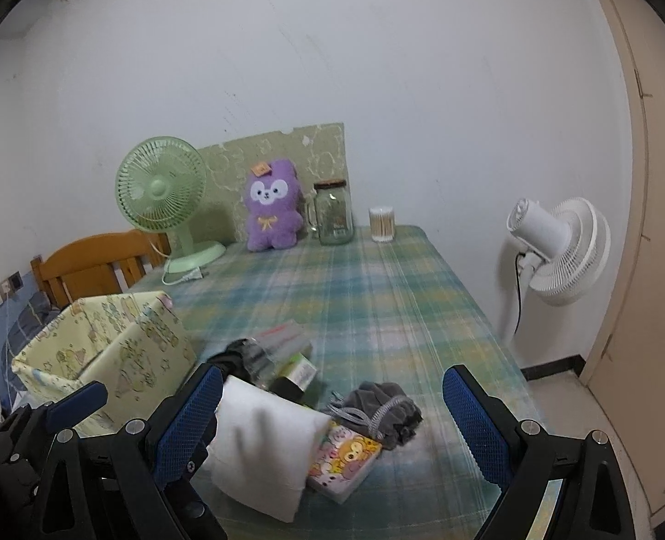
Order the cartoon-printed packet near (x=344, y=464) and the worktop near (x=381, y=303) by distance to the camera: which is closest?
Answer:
The cartoon-printed packet.
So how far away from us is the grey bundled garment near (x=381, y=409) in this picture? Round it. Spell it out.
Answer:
Eighteen centimetres.
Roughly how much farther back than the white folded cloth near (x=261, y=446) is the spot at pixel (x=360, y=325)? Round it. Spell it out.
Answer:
Twenty centimetres.
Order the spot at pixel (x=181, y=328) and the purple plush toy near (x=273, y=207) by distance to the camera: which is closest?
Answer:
The spot at pixel (x=181, y=328).
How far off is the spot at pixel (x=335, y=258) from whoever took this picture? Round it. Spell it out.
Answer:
Fifty-six centimetres.
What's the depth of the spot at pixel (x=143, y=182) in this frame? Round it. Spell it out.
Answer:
Forty-eight centimetres.
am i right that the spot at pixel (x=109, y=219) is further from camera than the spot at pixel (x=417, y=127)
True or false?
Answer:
True.
